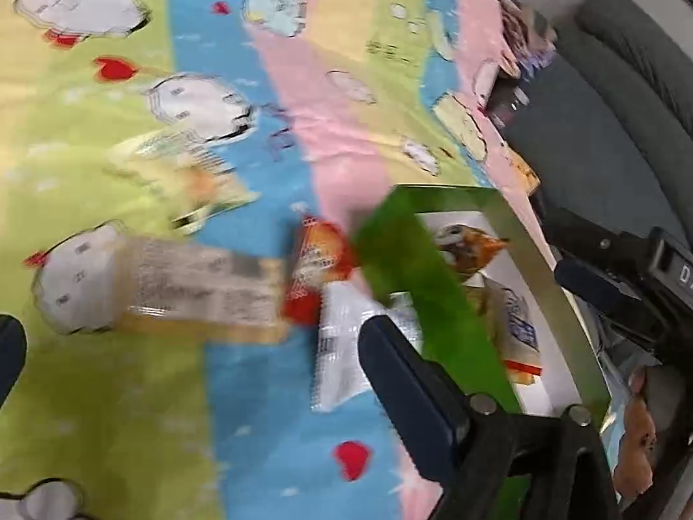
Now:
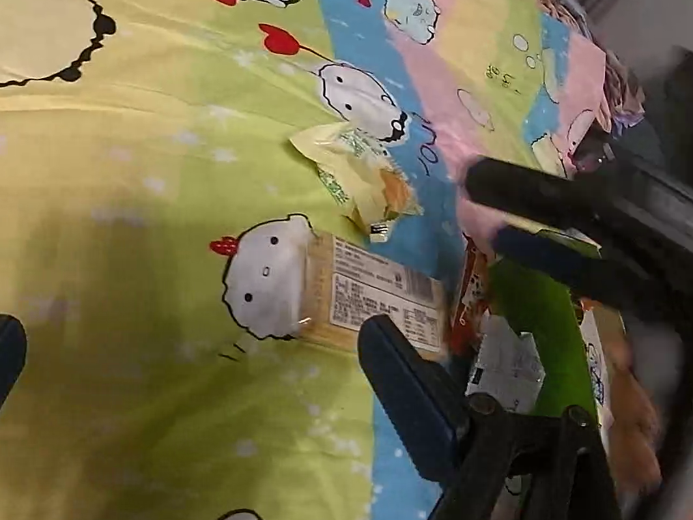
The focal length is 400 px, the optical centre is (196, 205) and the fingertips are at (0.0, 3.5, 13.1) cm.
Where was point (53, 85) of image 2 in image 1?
out of view
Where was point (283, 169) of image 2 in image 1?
[102, 186]
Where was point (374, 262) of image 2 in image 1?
[186, 252]
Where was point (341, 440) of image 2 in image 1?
[171, 420]
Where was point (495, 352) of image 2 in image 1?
[341, 317]
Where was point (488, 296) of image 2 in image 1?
[341, 265]
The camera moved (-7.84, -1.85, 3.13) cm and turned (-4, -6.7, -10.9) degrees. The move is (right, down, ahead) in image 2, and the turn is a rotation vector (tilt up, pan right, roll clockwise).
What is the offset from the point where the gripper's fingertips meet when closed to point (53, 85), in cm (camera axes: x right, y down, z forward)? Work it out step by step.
Same point in image 1: out of view, so can't triangulate
Estimated depth ≈ 20.2 cm
Right of the camera ≈ -7.8 cm
Down from the camera ≈ -6.5 cm
Offset = (right, down, depth) - fingertips = (-7.8, -6.5, 20.2) - (0.0, 3.5, 13.1) = (-7.8, -10.0, 7.1) cm
Between the fingers? no
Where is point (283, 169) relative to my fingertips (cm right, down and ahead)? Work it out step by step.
Same point in image 1: (102, 186)
Lens distortion: small
Corrected for the turn = (102, 186) rotated by (4, 6.7, 10.9) degrees = (157, 146)
Parallax in x = 157 - 283 = -126 px
Pixels from centre = 157 - 196 = -39 px
Depth = (focal length · move right - pixels from centre · move ahead) / parallax = (400 · (-7.84) - (-39) · 3.13) / (-126) = (-3136 - (-122.07)) / (-126) = -3013.93 / (-126) = 23.9 cm
Right of the camera = (x - centre x) · depth / focal length = (283 - 196) · 23.9 / 400 = 5.2 cm
Down from the camera = (y - centre y) · depth / focal length = (169 - 205) · 23.9 / 400 = -2.2 cm
Offset = (right, down, depth) - fingertips = (5.2, -2.2, 23.9) - (0.0, 3.5, 13.1) = (5.2, -5.7, 10.8) cm
Between the fingers? no
